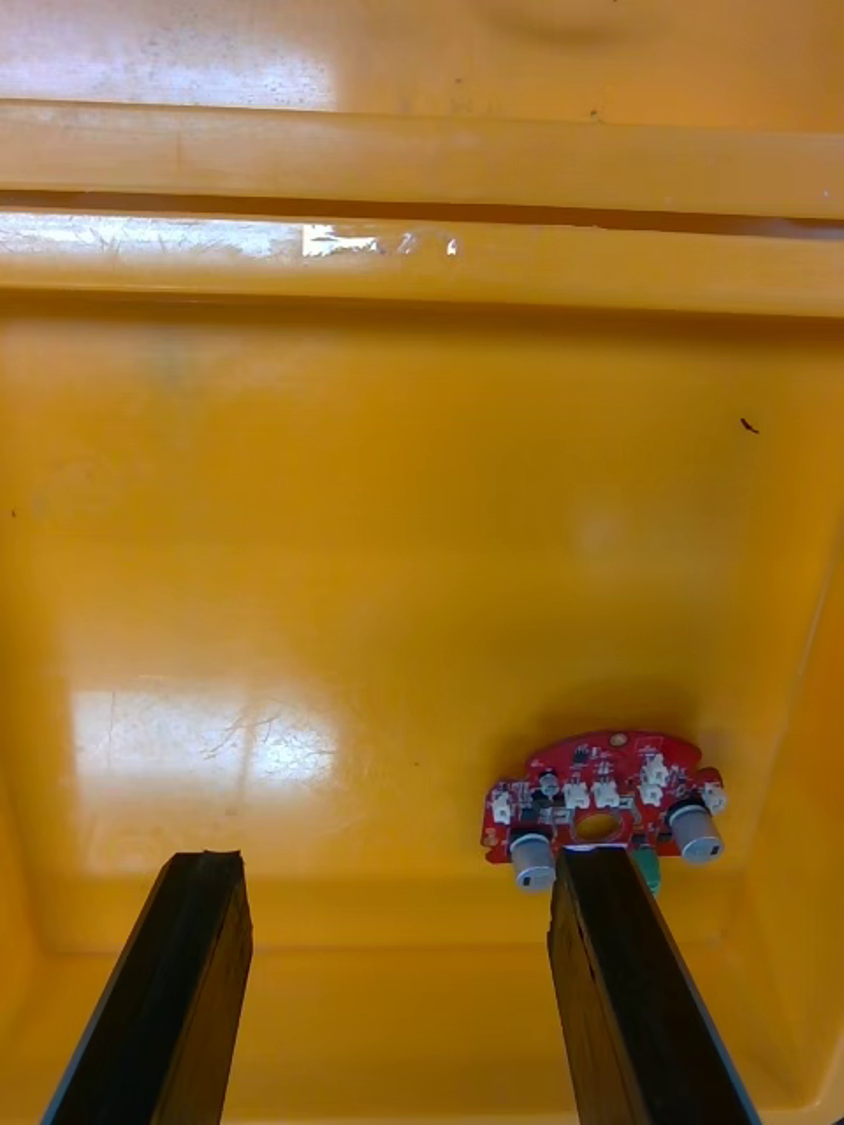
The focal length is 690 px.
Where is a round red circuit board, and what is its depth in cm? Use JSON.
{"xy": [607, 800], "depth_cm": 25.4}
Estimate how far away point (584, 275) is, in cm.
14.3
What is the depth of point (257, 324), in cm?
20.3
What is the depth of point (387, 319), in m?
0.204
